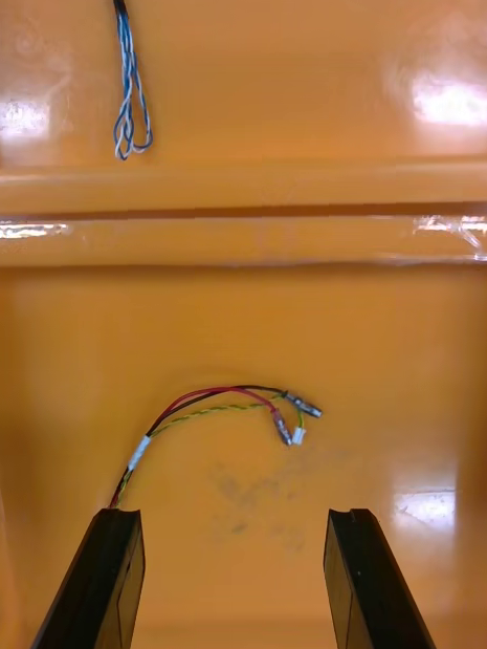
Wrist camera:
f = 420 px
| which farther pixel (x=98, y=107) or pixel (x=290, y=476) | pixel (x=290, y=476) |
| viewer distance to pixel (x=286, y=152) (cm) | 19.4 |
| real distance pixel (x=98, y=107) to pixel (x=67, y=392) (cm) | 14.3 |
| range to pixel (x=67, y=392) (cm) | 22.0 |
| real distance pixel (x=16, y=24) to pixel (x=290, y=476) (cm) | 25.9 |
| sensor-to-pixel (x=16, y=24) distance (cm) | 17.7 |
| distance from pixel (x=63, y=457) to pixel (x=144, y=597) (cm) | 10.4 |
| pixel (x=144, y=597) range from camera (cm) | 25.2 |
